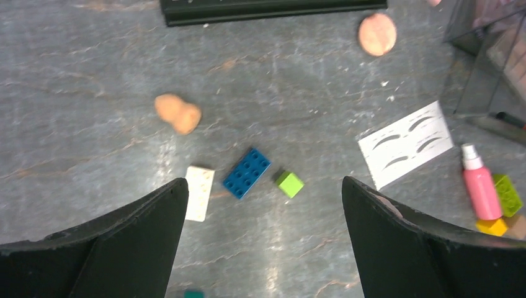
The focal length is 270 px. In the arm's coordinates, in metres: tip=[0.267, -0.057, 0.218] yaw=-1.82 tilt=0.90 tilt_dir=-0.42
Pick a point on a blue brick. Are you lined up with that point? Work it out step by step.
Blue brick: at (252, 166)
Spot straight below the gripper: (230, 164)
Gap right in the picture ~ 0.027 m
Gap up in the picture ~ -0.002 m
Picture right, in the arm's axes = (cos(yaw), sin(yaw)) = (cos(-1.82), sin(-1.82)) = (-0.247, -0.969)
Picture up, in the arm's axes = (-sin(yaw), cos(yaw)) = (0.969, -0.247)
Move = gap right * picture right + gap up * picture up = 0.027 * (-0.247, -0.969) + (-0.002) * (0.969, -0.247) = (-0.009, -0.026) m
Goal = tip + move = (0.267, -0.057) + (-0.009, -0.026) = (0.258, -0.083) m
Distance to move = sqrt((-0.009)**2 + (-0.026)**2) = 0.028 m
Lined up (within 0.02 m)? 0.028 >= 0.02, so no
